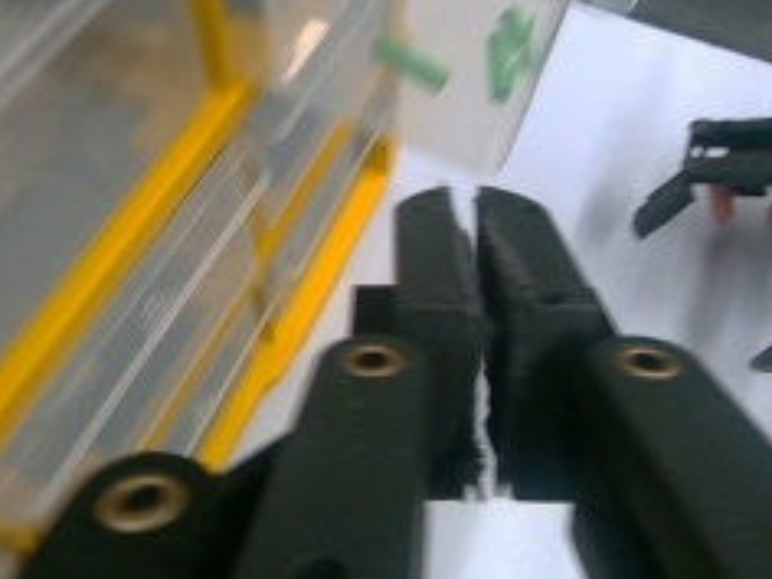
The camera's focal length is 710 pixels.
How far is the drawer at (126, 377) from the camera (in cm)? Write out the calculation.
True size: about 11.3 cm
Edge pixels: (16, 524), (248, 216)
Size in pixels = sqrt((248 - 16)^2 + (524 - 216)^2) = 386 px
Depth = focal length * true size / size in pixels = 710 * 11.3 / 386 = 20.8 cm
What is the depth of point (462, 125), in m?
0.19
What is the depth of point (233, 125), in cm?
20.9
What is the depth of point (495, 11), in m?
0.15
